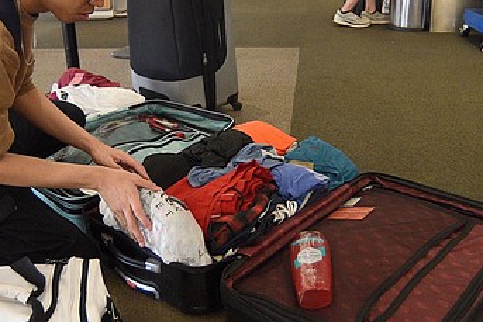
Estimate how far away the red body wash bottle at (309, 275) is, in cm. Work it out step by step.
Opposite edges: (308, 230), (315, 310)
Physical size ≈ 18.8 cm
Size in the image = √((315 − 308)² + (310 − 230)²) = 80 px
Focal length ≈ 580 px
Depth = focal length × physical size ÷ size in the image = 580 × 18.8 ÷ 80 = 136.3 cm
